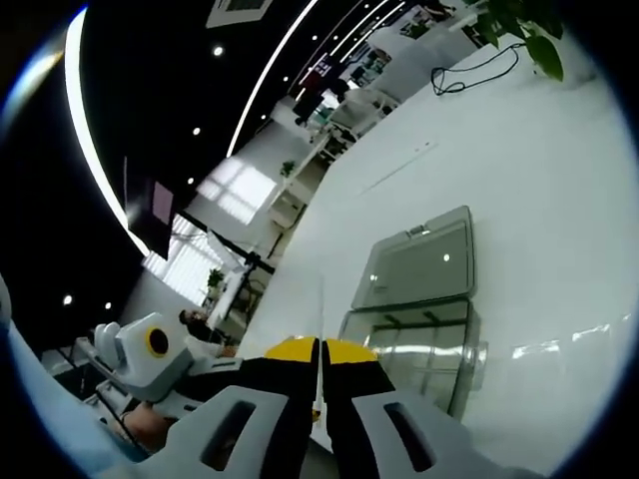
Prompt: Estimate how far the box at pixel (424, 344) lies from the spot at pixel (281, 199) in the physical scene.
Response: 16.1ft

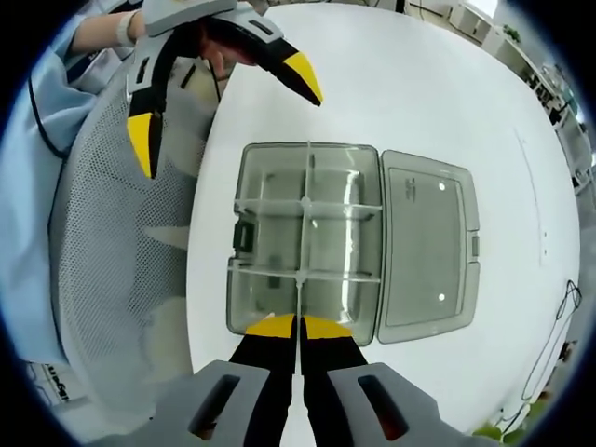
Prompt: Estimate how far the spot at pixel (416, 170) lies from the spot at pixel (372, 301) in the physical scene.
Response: 0.4ft

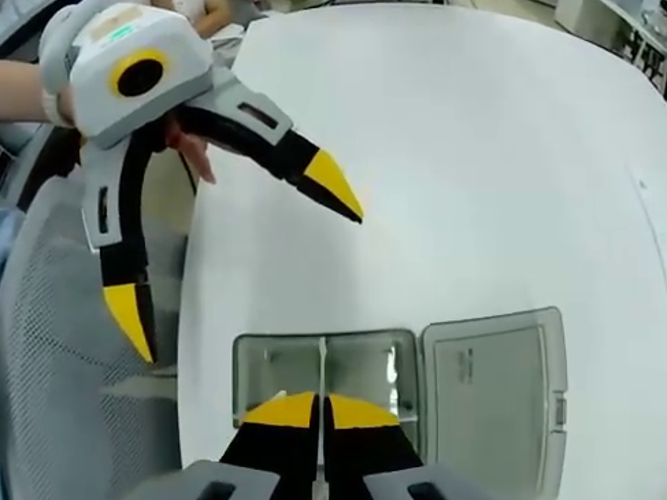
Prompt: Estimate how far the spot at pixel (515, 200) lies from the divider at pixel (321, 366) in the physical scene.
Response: 0.7ft

